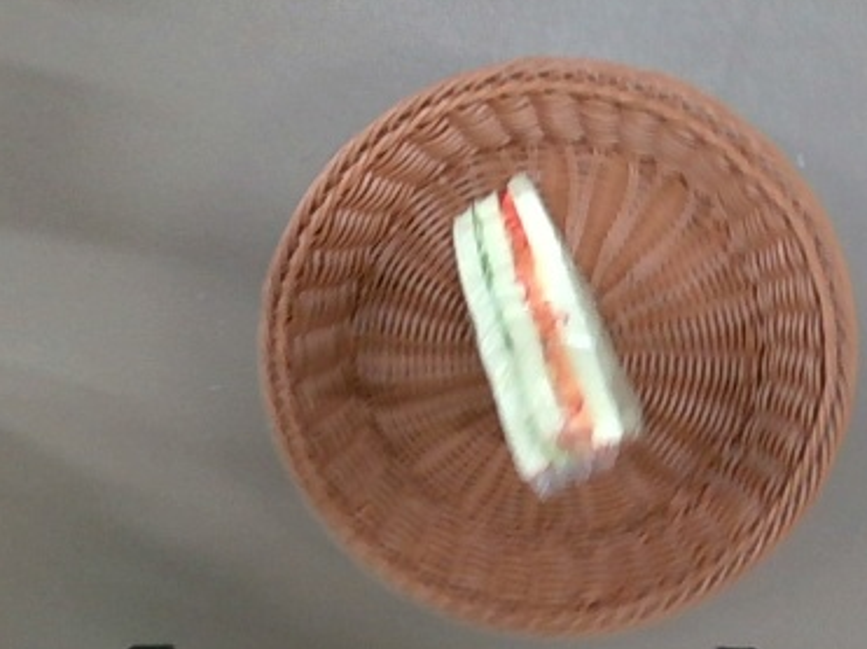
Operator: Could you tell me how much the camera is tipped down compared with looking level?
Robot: 76 deg.
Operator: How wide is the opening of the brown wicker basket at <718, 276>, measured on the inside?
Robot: 27.5 centimeters.
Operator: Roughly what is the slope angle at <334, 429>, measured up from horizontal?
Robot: 57 deg.
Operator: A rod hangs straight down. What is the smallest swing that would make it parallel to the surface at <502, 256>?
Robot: 39 deg.
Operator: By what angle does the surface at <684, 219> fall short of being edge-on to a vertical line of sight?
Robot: 86 deg.
